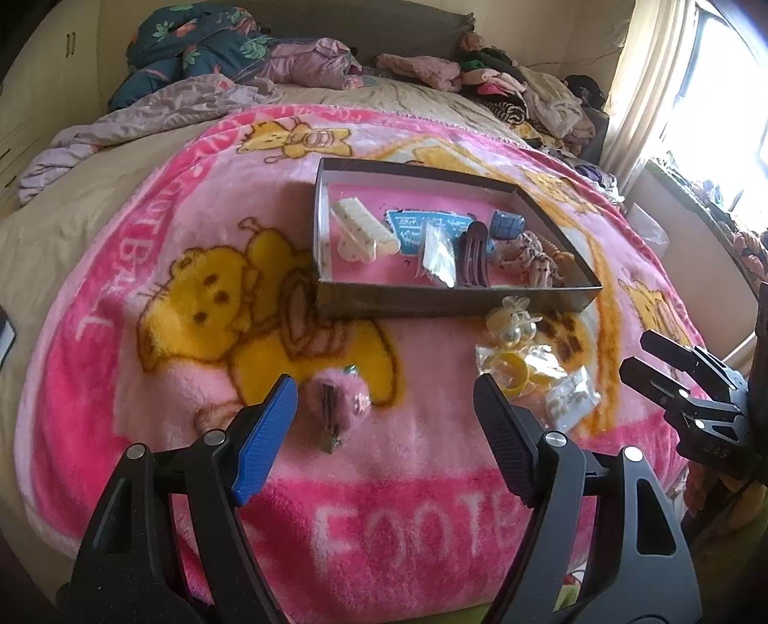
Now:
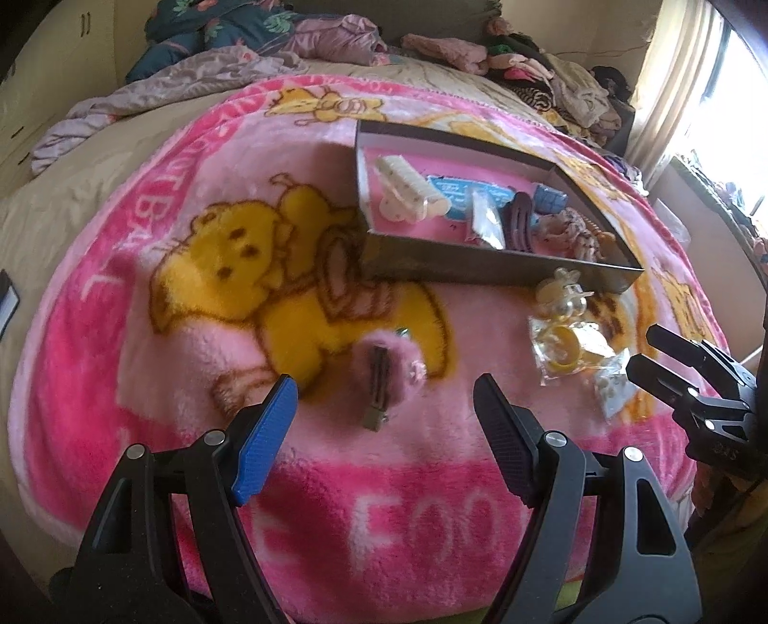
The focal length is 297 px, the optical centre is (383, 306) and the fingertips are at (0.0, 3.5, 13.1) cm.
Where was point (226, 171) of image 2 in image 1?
[200, 215]
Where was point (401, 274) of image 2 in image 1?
[354, 313]
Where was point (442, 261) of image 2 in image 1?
[390, 301]
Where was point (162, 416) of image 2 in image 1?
[154, 443]
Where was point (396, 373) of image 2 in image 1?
[342, 406]
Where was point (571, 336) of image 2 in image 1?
[519, 361]
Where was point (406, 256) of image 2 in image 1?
[356, 299]
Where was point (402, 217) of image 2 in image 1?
[357, 257]
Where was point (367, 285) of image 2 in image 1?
[324, 325]
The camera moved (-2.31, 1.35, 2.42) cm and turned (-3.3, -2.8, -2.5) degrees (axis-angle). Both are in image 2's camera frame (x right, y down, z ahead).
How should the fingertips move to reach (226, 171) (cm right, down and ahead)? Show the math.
Match in image 1: (200, 215)
Lens distortion: too large to triangulate
Estimated depth ≈ 24.9 cm
Right of the camera ≈ -16.0 cm
Down from the camera ≈ -13.8 cm
Offset = (right, down, depth) − fingertips = (-16.0, -13.8, 24.9) − (0.0, 3.5, 13.1) = (-16.0, -17.3, 11.8) cm
If I closed now, would that point be between the fingertips? no
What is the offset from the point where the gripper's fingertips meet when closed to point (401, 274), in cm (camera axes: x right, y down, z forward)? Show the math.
Match in image 1: (354, 313)
Lens distortion: small
Without the rotation = (354, 313) rotated by (3.3, 2.8, 2.5) degrees = (369, 295)
Disparity in x = 369 − 401 = -32 px
Pixels from centre = 369 − 383 = -14 px
Depth = (focal length × move right − pixels from centre × move ahead) ÷ disparity = (297 × (-2.31) − (-14) × 2.42) ÷ (-32) = (-686.07 − (-33.88)) ÷ (-32) = -652.19 ÷ (-32) = 20.4 cm
Right of the camera = (x − centre x) × depth ÷ focal length = (401 − 383) × 20.4 ÷ 297 = 1.2 cm
Down from the camera = (y − centre y) × depth ÷ focal length = (274 − 306) × 20.4 ÷ 297 = -2.2 cm
Offset = (right, down, depth) − fingertips = (1.2, -2.2, 20.4) − (0.0, 3.5, 13.1) = (1.2, -5.7, 7.3) cm
If I closed now, would that point be between the fingertips? no
